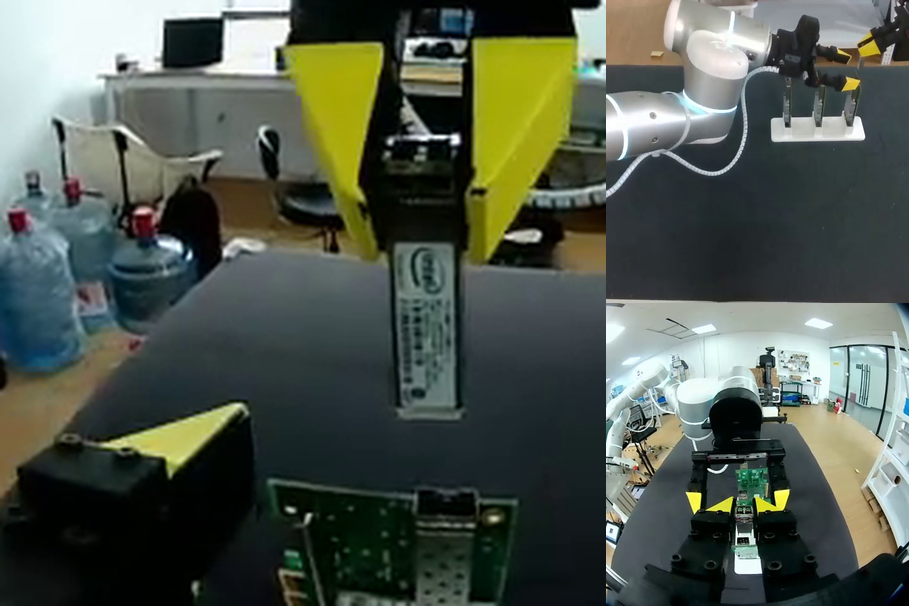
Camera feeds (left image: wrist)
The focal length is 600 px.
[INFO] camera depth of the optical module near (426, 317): 119 mm
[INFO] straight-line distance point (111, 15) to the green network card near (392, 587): 2836 mm
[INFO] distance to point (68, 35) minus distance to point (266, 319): 1697 mm
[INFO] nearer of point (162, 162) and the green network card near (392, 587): the green network card near (392, 587)
